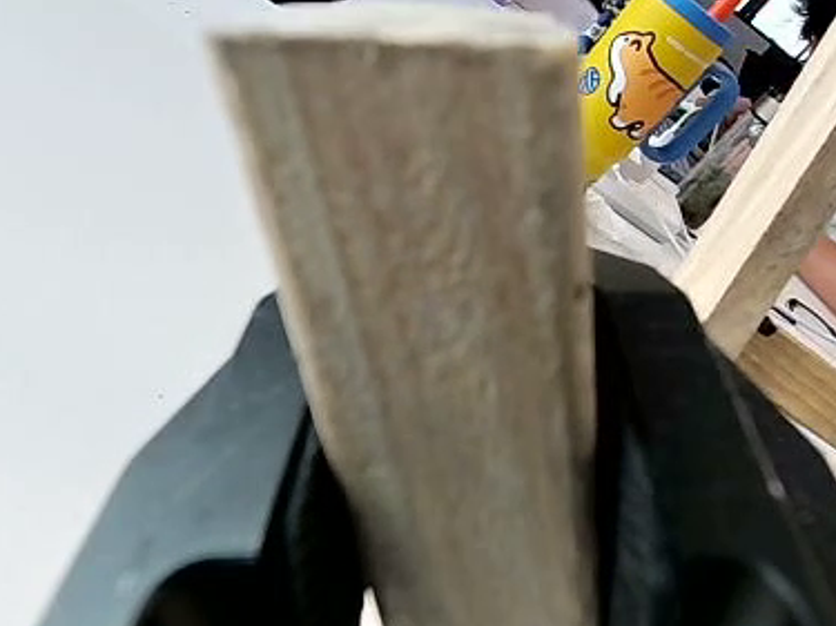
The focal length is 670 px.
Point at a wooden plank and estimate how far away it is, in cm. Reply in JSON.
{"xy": [411, 130], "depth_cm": 5.4}
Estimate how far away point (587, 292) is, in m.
0.061
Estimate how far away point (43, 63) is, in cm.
33.5
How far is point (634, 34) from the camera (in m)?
0.510
